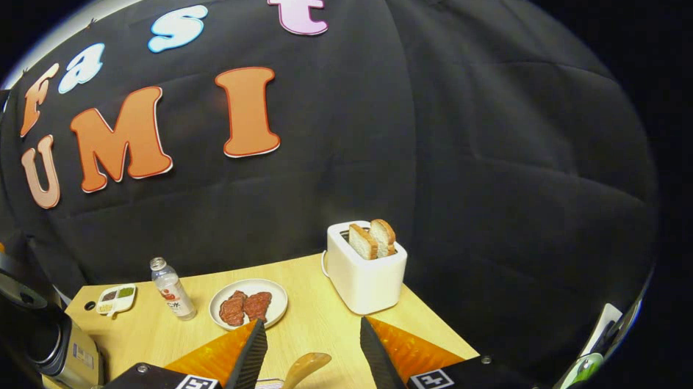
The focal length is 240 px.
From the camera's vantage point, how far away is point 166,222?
54.1 cm

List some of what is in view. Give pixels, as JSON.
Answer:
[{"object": "wooden spoon", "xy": [289, 384]}, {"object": "cooker", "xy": [59, 345]}]

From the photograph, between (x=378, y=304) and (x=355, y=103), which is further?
(x=355, y=103)

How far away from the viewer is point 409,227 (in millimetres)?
904

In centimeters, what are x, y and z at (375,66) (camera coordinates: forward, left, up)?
(70.3, -12.2, 50.4)

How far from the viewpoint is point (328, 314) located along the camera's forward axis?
1.490 ft

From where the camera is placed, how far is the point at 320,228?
755 millimetres

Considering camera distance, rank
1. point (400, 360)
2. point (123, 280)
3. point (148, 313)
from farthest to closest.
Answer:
point (123, 280) → point (148, 313) → point (400, 360)

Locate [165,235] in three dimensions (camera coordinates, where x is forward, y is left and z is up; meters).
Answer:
(0.547, 0.540, -0.131)

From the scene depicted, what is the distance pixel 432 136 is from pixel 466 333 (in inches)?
31.36

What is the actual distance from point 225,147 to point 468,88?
0.75m

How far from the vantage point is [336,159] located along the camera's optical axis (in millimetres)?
718

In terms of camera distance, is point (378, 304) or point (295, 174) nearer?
point (378, 304)

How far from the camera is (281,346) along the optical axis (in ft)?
1.16

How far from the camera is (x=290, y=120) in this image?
2.066 ft

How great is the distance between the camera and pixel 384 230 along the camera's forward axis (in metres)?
0.45

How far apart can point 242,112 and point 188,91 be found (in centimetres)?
18.0

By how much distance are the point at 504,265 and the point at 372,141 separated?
0.60 meters
